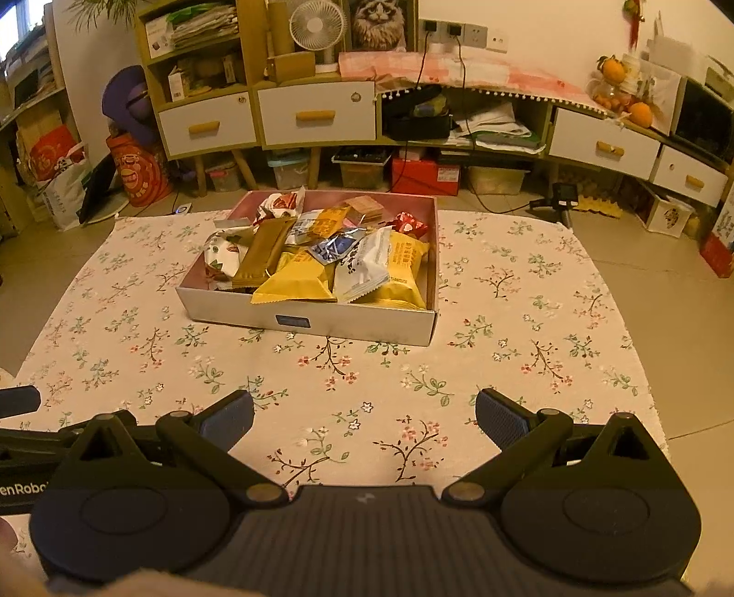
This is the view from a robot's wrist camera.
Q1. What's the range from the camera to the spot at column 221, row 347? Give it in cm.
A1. Roughly 31.3 centimetres.

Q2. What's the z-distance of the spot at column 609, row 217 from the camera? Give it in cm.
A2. It's 107.6 centimetres away.

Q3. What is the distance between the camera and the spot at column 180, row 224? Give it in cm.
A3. Approximately 47.8 centimetres.

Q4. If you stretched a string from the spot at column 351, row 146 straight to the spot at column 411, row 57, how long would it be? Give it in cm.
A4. Somewhere around 36.5 centimetres.

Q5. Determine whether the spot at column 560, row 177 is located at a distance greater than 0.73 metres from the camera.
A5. Yes

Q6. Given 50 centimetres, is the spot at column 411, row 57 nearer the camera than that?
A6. No

